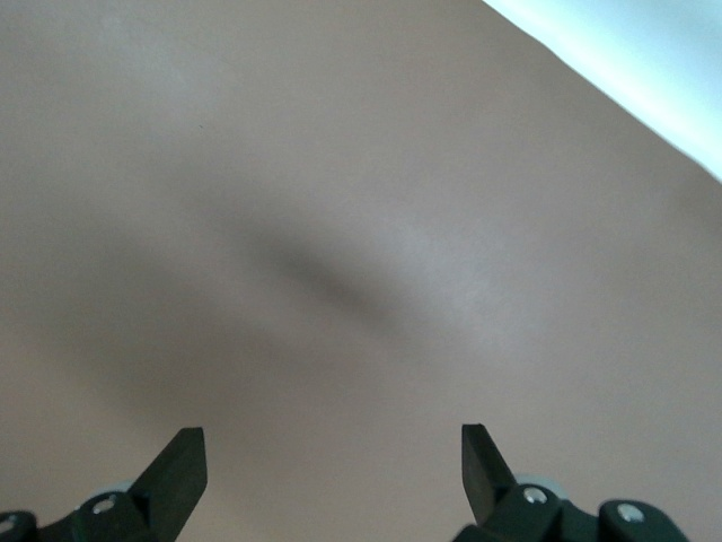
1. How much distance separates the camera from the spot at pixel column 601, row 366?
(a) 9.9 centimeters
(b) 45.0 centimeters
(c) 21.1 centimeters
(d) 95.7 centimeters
b
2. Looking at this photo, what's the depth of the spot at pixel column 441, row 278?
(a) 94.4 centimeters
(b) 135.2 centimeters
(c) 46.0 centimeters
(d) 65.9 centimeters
c
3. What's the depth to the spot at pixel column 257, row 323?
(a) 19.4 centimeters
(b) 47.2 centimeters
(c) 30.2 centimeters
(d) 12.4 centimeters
b
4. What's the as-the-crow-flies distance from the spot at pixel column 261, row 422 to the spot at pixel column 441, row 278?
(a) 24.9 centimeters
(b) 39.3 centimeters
a
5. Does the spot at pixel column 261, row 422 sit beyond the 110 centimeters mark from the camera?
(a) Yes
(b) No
b
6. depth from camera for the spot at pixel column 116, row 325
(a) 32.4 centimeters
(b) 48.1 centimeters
b
